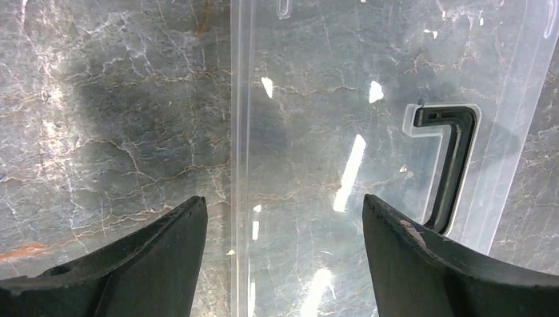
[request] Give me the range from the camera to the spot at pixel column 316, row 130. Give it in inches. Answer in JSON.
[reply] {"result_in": 6.7}
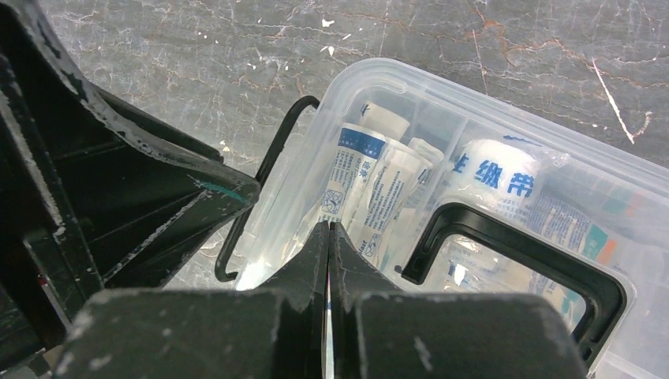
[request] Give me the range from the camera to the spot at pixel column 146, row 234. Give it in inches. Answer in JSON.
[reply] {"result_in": 4.7}
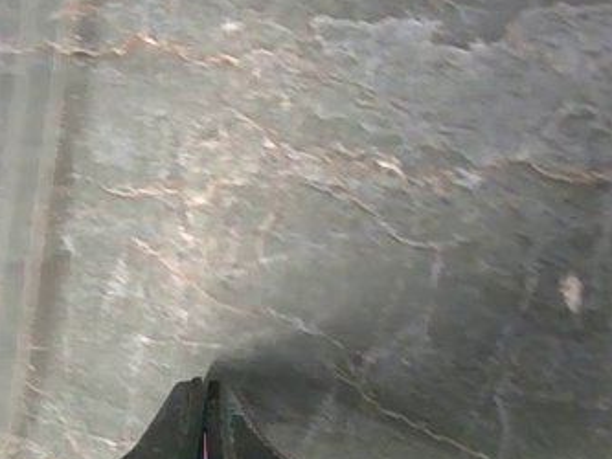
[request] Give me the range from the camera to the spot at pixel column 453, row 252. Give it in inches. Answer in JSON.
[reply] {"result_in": 5.3}
